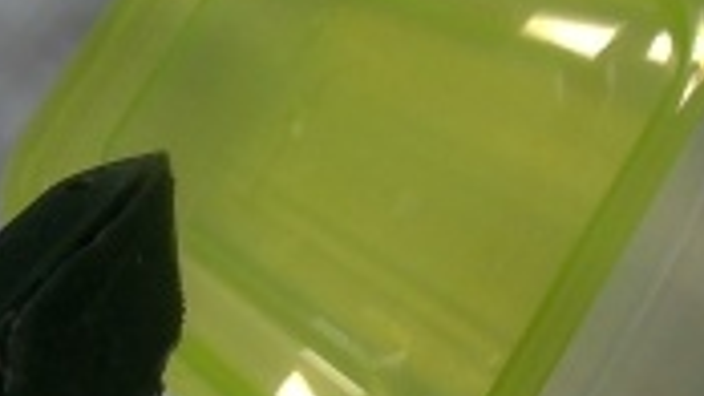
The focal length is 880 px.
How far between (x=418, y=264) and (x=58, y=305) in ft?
0.452

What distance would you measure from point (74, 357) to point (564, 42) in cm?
15.6

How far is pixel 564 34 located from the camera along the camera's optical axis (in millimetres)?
204

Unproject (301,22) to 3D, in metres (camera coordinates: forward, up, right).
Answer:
(0.255, 0.051, -0.014)

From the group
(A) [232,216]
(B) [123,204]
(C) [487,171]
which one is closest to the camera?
(B) [123,204]

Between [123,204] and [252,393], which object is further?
[252,393]

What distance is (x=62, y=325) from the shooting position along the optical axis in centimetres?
7.3

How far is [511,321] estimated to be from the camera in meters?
0.186

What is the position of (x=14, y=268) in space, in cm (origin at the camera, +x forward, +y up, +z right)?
(7.4, -0.6, -2.7)

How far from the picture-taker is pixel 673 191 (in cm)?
17.2

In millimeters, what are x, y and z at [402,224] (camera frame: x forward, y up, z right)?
(212, -6, 13)

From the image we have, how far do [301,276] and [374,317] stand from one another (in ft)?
0.083

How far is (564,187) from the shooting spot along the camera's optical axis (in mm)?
191

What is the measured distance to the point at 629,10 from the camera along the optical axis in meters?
0.196

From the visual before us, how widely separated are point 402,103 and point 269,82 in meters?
0.047

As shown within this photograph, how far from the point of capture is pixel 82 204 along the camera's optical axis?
0.279 feet

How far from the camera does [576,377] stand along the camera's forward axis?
6.77 inches

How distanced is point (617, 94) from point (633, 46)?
1.2cm

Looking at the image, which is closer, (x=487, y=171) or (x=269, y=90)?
(x=487, y=171)

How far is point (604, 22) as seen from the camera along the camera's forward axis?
199 mm

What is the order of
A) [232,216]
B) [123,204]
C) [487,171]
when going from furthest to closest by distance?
[232,216] > [487,171] > [123,204]
